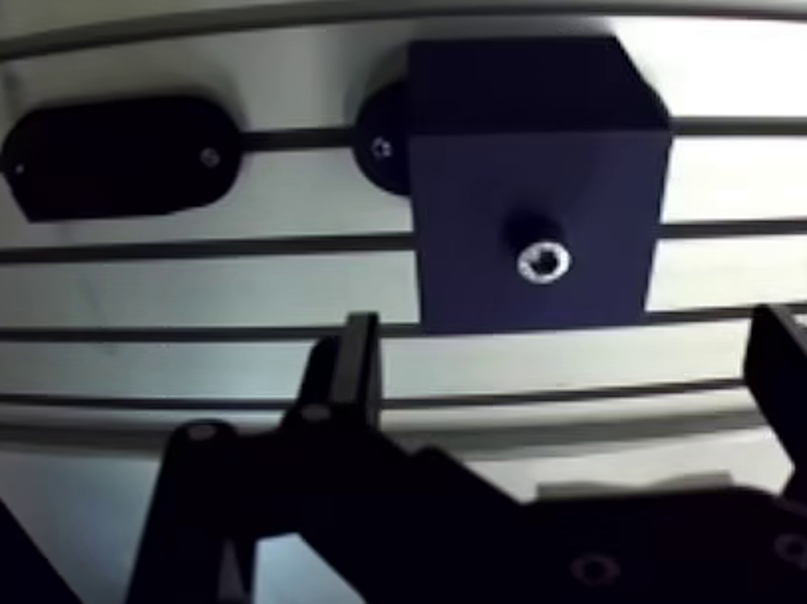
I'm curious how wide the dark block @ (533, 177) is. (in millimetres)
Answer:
About 74mm.
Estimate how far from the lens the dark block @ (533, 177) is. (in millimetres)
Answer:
Around 214mm.
